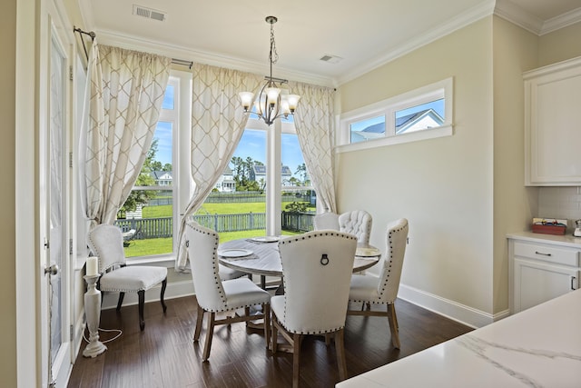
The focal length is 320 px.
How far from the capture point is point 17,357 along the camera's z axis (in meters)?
1.23

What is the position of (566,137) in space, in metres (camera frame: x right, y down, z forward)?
(2.56, -0.52, 2.93)

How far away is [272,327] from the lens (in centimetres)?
258

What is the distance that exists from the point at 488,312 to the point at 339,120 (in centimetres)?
323

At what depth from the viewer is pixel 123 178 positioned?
11.5 feet

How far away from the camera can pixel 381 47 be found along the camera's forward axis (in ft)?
12.8

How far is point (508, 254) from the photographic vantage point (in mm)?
3068

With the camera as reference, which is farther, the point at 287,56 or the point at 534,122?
the point at 287,56

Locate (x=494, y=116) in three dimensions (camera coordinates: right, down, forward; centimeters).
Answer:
(191, -72, 296)

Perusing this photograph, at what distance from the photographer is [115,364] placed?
243cm

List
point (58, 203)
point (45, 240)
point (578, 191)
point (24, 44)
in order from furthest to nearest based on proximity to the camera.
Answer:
point (578, 191) > point (58, 203) > point (45, 240) > point (24, 44)

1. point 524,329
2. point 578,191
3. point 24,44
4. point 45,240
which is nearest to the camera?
point 524,329

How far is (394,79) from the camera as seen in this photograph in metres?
4.02

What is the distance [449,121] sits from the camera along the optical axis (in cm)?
333

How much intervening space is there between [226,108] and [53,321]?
2.92 metres

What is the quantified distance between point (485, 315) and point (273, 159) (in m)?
3.14

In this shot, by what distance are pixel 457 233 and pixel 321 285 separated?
1.95m

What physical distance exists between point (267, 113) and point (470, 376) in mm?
2771

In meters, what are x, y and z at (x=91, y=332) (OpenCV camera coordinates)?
(-1.64, 1.14, 2.60)

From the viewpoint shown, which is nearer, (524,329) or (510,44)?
(524,329)

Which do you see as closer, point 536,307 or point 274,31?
point 536,307

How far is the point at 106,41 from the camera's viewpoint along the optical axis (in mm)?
3506

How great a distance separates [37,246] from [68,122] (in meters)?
1.32
